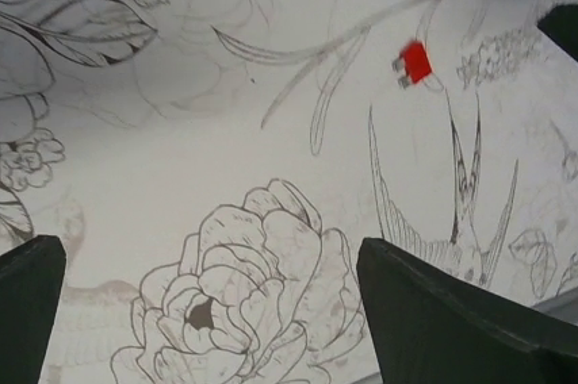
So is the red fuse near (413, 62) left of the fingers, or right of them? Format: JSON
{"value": "right"}
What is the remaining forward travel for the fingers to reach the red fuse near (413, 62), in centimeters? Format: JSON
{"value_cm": 13.8}
